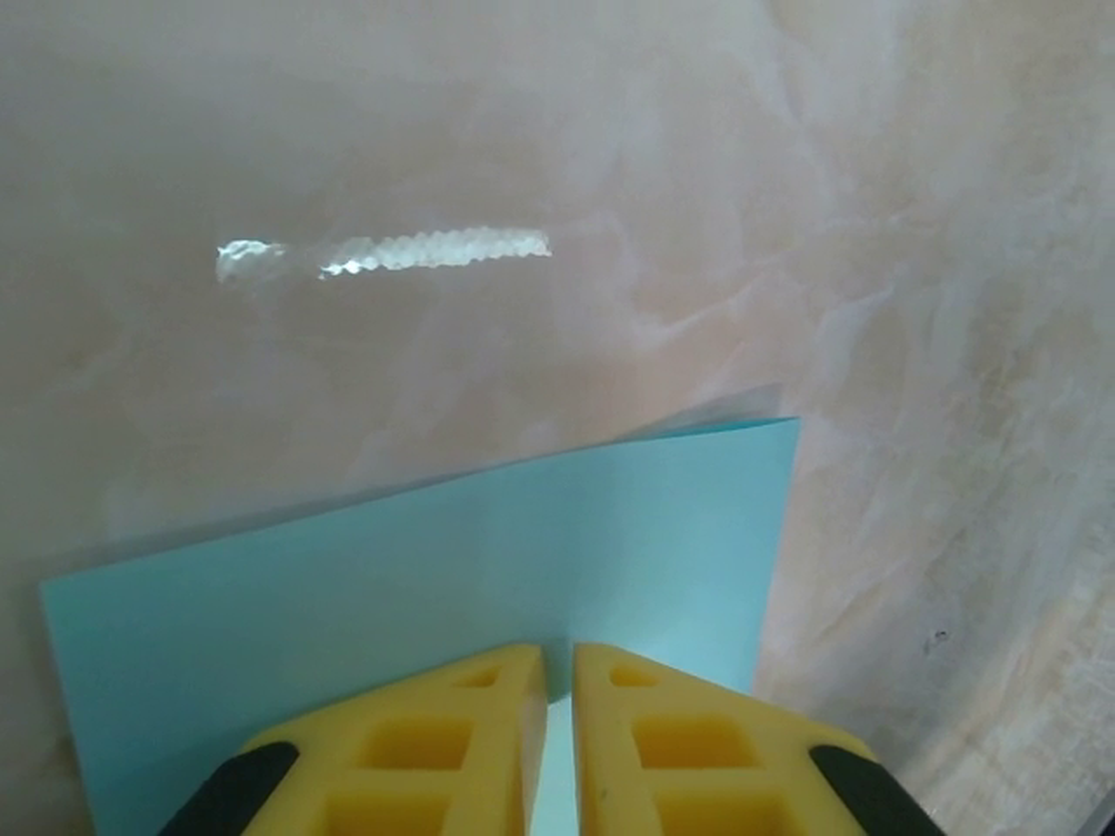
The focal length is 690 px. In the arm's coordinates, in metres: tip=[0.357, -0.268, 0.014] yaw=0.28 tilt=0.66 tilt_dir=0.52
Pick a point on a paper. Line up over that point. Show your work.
Paper: at (636, 547)
Where the gripper would land: (552, 674)
Offset right in the picture ≈ 0.015 m
Offset up in the picture ≈ 0.015 m
Picture right, in the arm's axes = (cos(yaw), sin(yaw)) = (cos(0.28), sin(0.28)) = (0.961, 0.276)
Picture up, in the arm's axes = (-sin(yaw), cos(yaw)) = (-0.276, 0.961)
Move = offset right · picture right + offset up · picture up = 0.015 · (0.961, 0.276) + 0.015 · (-0.276, 0.961) = (0.010, 0.019) m
Target = tip + move = (0.357, -0.268) + (0.010, 0.019) = (0.367, -0.249) m
Length of the move = √(0.010² + 0.019²) = 0.021 m
Lined up already (within 0.02 m)? 0.021 ≥ 0.02, so no
